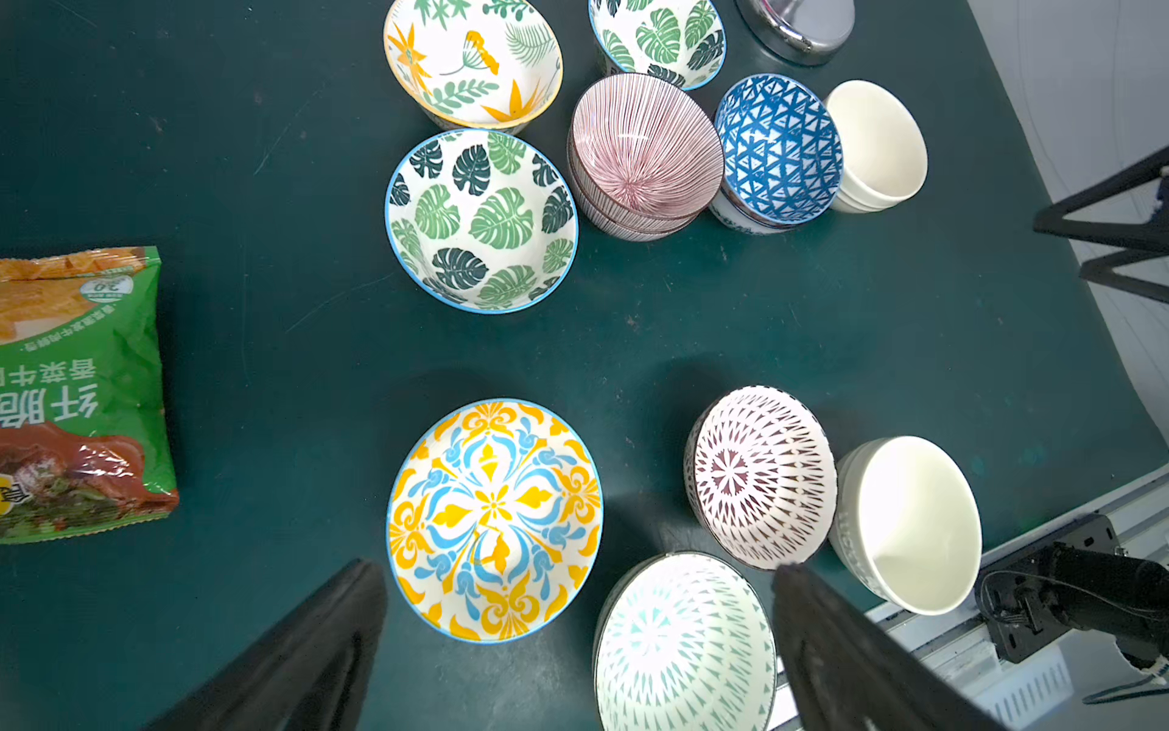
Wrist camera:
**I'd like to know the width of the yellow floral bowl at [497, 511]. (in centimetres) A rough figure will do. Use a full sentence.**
The yellow floral bowl at [497, 511] is approximately 12 centimetres in width.

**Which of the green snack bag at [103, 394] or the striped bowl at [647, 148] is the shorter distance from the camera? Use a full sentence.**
For the green snack bag at [103, 394] versus the striped bowl at [647, 148], closer to the camera is the green snack bag.

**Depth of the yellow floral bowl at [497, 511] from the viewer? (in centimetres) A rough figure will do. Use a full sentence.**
The yellow floral bowl at [497, 511] sits 27 centimetres from the camera.

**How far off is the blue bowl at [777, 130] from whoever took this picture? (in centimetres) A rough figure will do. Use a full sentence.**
From the lens, the blue bowl at [777, 130] is about 36 centimetres away.

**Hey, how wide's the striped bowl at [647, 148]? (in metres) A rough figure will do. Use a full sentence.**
The striped bowl at [647, 148] is roughly 0.11 metres across.

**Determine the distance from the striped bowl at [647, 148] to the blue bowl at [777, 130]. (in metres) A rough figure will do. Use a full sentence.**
The striped bowl at [647, 148] and the blue bowl at [777, 130] sit about 0.12 metres from each other.

